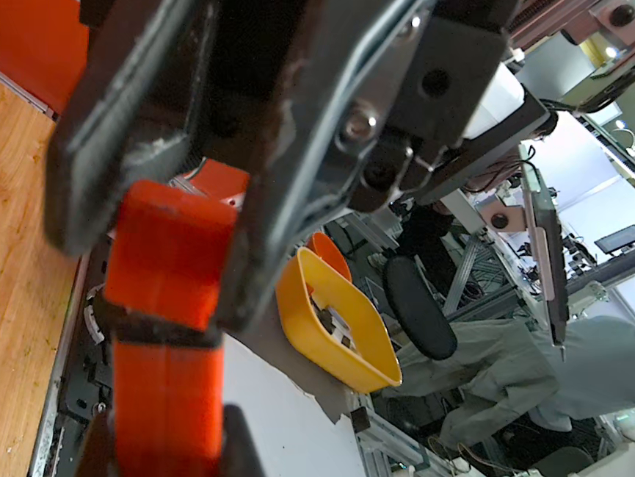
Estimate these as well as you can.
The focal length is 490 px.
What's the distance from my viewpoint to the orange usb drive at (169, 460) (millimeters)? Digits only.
84
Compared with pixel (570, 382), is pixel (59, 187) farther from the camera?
No
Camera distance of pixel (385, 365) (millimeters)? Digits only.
920
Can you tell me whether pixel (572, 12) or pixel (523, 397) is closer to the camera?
pixel (572, 12)
